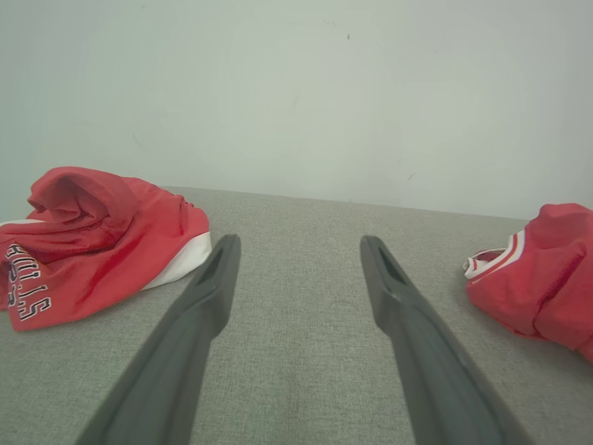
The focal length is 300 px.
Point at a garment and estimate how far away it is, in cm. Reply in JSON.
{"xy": [109, 240], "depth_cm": 26.0}
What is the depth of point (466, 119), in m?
0.595
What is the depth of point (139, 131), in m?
0.610
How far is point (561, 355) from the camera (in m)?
0.246
